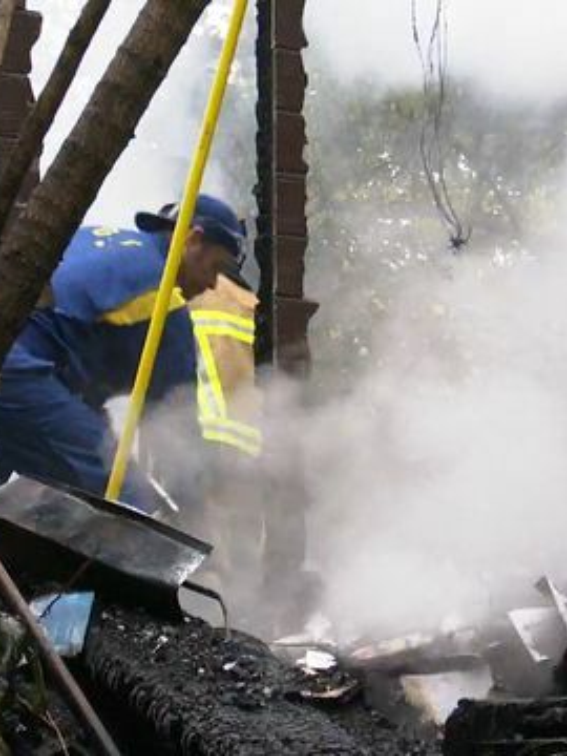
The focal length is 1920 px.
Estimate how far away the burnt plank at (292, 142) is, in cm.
848.4
